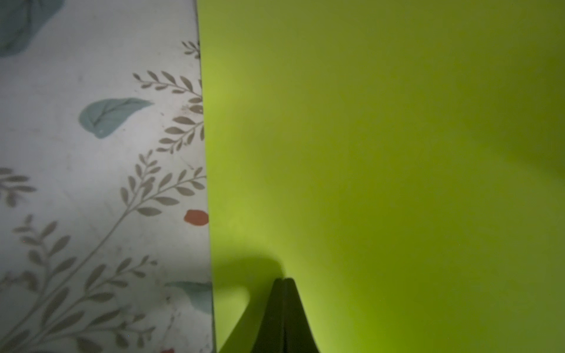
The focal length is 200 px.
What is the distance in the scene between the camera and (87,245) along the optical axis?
0.067 meters

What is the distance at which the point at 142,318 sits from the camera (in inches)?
2.83

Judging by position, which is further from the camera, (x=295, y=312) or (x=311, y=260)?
(x=311, y=260)

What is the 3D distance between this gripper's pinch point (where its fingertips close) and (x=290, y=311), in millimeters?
24

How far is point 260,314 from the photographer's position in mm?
89

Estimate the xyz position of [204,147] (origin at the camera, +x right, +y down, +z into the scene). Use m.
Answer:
(-0.035, -0.012, 0.090)

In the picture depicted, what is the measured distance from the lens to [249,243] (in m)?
0.091

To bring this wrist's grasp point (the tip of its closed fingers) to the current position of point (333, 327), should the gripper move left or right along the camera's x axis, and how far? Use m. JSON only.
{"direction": "right", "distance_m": 0.024}

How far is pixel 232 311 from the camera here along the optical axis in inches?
3.38

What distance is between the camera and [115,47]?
78 millimetres

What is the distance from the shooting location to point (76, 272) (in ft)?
0.213

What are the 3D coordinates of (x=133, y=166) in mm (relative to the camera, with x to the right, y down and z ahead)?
(-57, -3, 76)

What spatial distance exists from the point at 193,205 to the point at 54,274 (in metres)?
0.044

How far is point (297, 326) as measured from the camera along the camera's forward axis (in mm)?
66

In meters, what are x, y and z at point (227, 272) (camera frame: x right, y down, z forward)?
(-0.024, 0.040, 0.087)

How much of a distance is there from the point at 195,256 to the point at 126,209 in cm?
3.1

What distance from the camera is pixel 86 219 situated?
0.068 m

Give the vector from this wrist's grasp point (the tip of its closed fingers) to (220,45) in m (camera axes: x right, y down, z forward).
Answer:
(-0.031, -0.111, 0.002)

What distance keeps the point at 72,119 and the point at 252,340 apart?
10.7 cm

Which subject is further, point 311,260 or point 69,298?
point 311,260

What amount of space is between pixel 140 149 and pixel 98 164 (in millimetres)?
14

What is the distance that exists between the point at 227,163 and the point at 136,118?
38 millimetres
